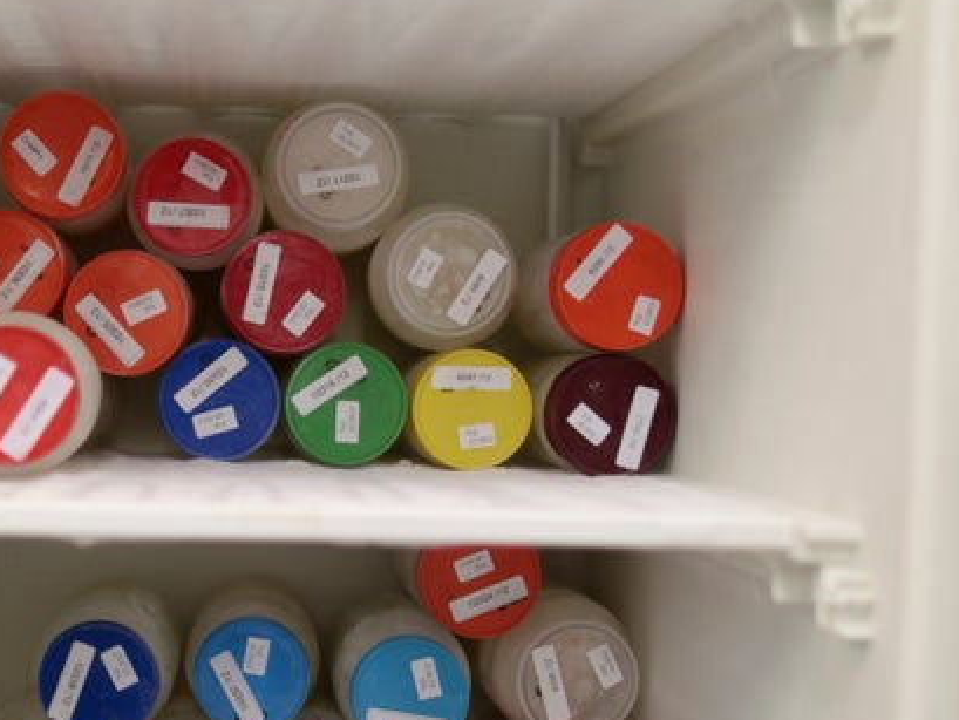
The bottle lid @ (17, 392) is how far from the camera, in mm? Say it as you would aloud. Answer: six hundred ninety-four millimetres
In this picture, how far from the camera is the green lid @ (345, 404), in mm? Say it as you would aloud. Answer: seven hundred ninety millimetres
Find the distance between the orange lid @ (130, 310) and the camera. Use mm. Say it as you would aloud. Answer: seven hundred eighty-one millimetres
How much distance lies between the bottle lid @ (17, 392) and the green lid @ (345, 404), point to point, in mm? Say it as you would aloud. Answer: one hundred eighty-two millimetres
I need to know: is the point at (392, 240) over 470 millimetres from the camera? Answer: yes
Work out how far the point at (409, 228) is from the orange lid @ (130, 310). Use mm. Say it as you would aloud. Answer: one hundred sixty-one millimetres
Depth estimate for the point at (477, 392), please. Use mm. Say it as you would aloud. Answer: seven hundred ninety-four millimetres
